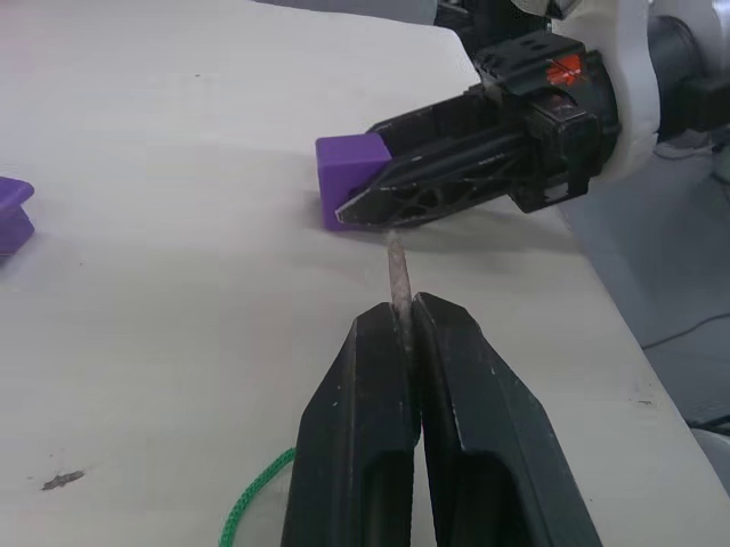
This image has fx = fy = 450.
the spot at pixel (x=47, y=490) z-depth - 10 cm
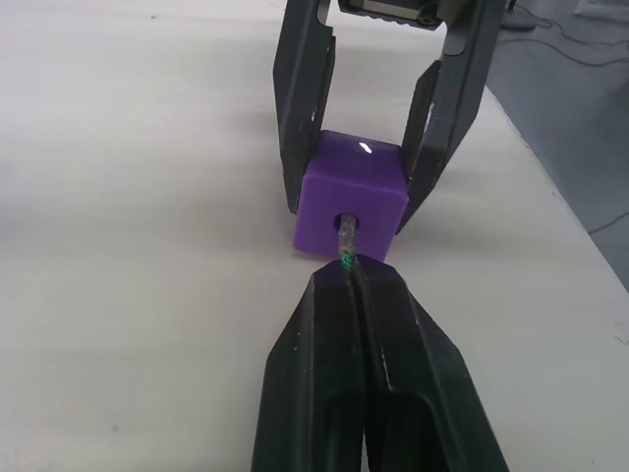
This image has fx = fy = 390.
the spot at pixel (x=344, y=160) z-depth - 11 cm
